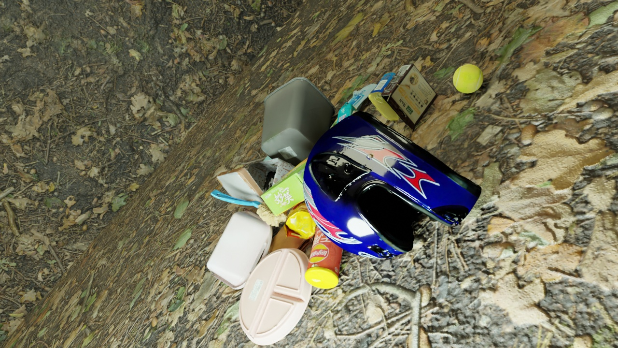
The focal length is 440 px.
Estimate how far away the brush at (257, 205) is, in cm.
122.8
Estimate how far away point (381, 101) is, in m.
1.155
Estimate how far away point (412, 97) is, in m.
1.074
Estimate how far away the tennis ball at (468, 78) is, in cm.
101.4
